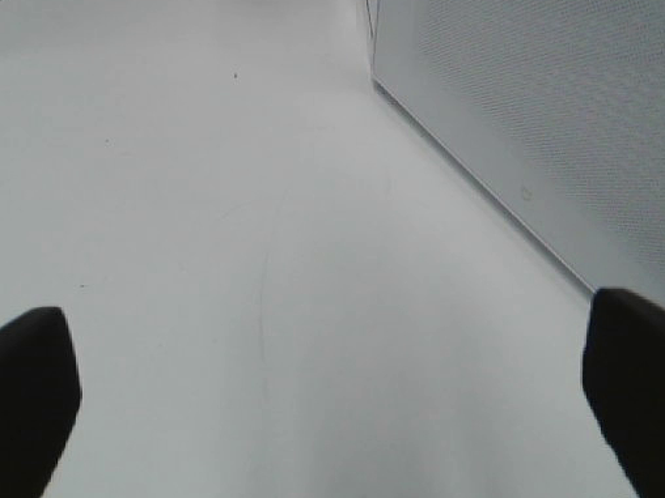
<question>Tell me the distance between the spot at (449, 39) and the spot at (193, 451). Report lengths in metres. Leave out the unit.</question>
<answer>0.297</answer>
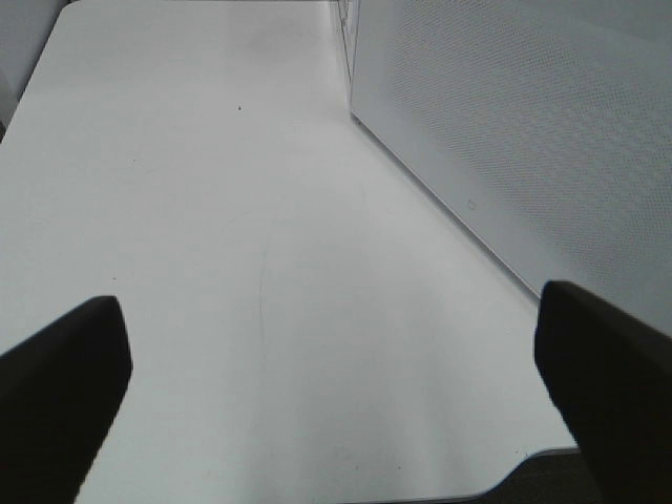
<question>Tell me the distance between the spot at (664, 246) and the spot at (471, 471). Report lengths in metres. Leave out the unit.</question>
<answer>0.173</answer>
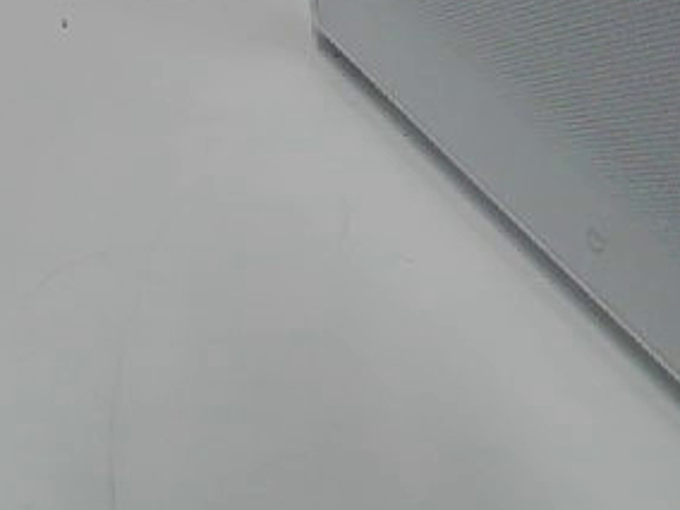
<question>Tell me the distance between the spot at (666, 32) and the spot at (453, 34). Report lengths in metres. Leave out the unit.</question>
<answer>0.108</answer>
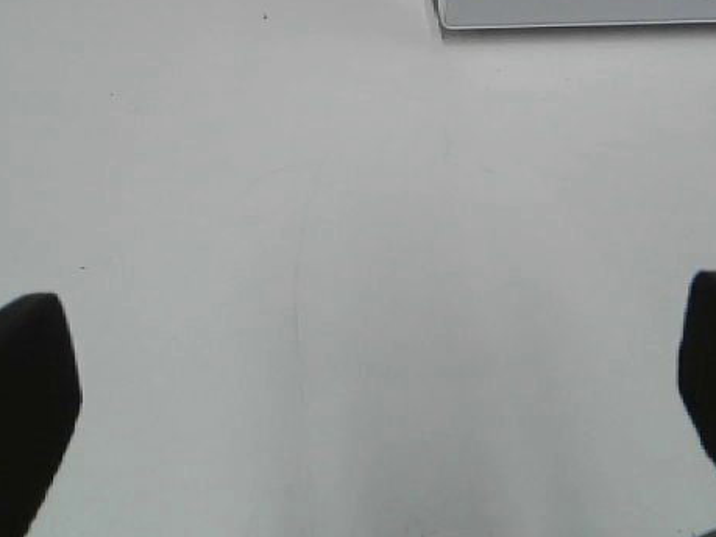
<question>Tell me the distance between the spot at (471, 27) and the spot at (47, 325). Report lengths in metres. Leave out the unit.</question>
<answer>0.439</answer>
